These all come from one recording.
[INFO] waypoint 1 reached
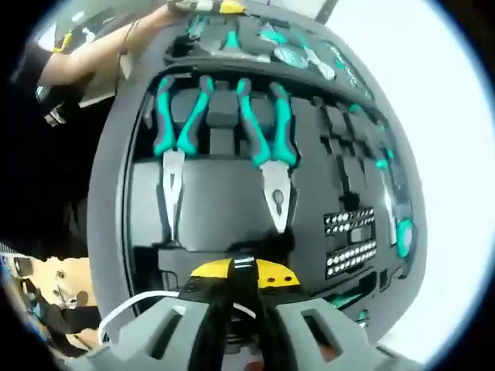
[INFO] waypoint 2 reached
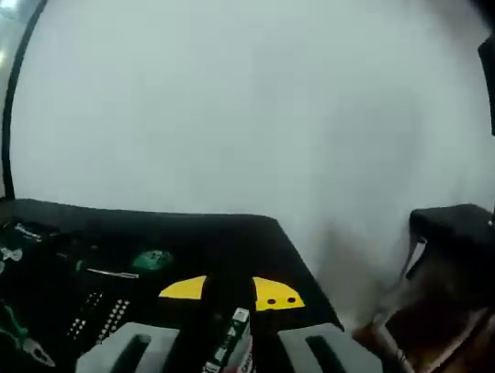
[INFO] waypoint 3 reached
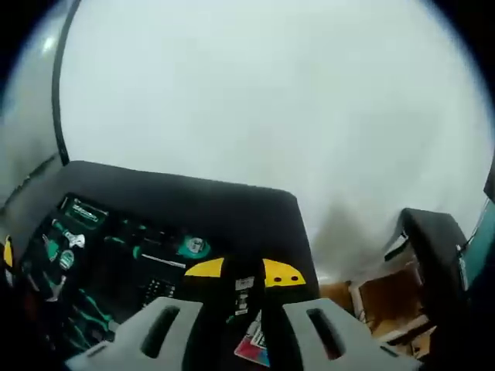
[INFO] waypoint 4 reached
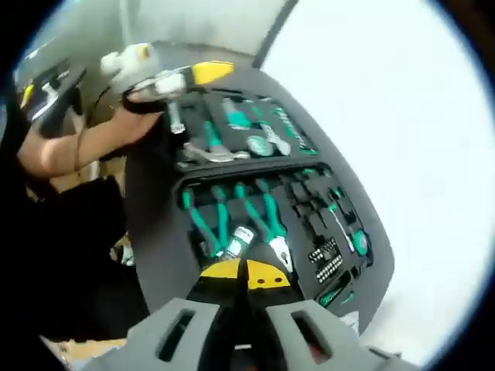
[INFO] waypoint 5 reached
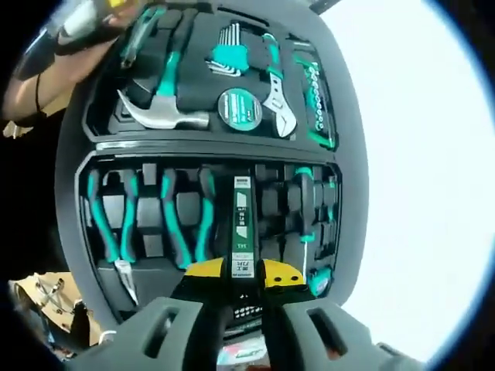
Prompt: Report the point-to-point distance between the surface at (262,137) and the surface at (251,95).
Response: About 5.5 centimetres

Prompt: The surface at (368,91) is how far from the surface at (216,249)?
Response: About 60.1 centimetres

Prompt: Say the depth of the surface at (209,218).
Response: About 16.1 centimetres

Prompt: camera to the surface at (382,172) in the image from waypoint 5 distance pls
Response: About 36.0 centimetres

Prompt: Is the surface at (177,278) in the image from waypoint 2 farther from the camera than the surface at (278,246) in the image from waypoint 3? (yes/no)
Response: No

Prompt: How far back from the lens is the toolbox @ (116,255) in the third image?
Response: About 22.7 centimetres

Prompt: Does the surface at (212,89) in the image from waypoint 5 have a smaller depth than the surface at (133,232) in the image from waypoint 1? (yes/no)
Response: No

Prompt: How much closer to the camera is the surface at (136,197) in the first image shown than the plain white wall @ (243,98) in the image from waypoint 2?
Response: 39.1 centimetres

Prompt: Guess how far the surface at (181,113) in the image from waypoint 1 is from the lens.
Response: About 13.3 centimetres

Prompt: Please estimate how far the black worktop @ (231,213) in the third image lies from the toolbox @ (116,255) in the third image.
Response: About 30.1 centimetres

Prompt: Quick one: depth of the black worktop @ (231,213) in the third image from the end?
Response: About 42.5 centimetres

